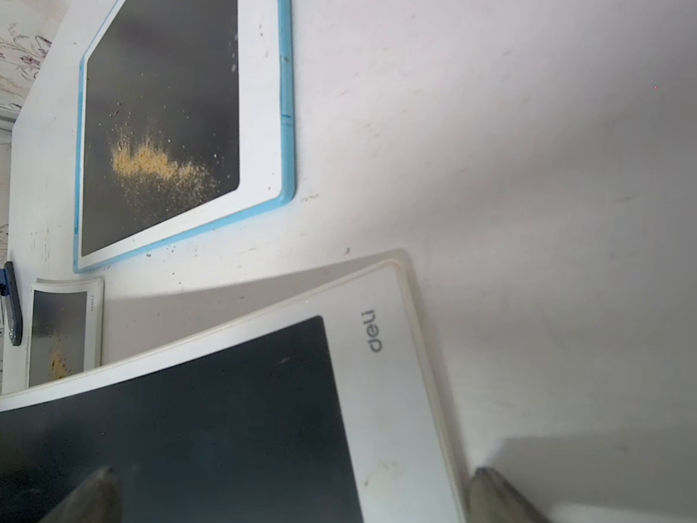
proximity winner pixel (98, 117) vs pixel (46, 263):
pixel (98, 117)
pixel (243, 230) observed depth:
159mm
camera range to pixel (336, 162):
130mm
